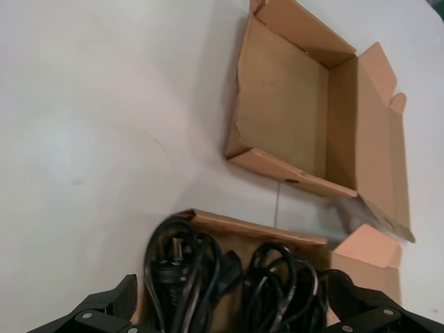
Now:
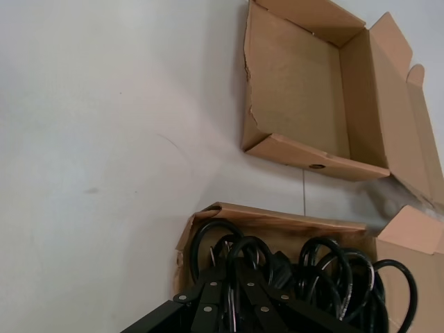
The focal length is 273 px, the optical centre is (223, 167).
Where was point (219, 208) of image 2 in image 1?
[193, 214]
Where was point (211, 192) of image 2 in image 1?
[190, 194]
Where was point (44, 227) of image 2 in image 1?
[29, 213]
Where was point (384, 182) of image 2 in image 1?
[353, 201]
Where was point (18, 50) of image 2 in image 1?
[20, 40]
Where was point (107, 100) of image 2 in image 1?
[101, 98]
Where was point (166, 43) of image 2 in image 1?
[165, 47]
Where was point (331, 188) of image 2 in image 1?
[303, 201]
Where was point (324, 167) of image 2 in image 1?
[298, 182]
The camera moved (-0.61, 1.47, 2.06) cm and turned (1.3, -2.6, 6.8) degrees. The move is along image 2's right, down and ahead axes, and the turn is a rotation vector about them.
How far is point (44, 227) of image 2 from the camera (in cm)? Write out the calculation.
Match in image 1: (29, 213)
Lens distortion: small
With the camera's turn undone = (29, 213) rotated by (-1.3, 2.6, -6.8) degrees = (53, 239)
Disparity in y = 239 - 227 = 12 px
Pixels from centre = 239 - 167 = 72 px
Depth = (focal length * move down - pixels from centre * move ahead) / disparity = (273 * 1.47 - 72 * 2.06) / 12 = (401.31 - 148.32) / 12 = 252.99 / 12 = 21.1 cm
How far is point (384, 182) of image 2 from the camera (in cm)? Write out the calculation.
Match in image 1: (353, 201)
Lens distortion: small
With the camera's turn undone = (353, 201) rotated by (-1.3, 2.6, -6.8) degrees = (372, 191)
Disparity in x = 372 - 384 = -12 px
Pixels from centre = 372 - 223 = 149 px
Depth = (focal length * move right - pixels from centre * move ahead) / disparity = (273 * (-0.61) - 149 * 2.06) / (-12) = (-166.53 - 306.94) / (-12) = -473.47 / (-12) = 39.5 cm
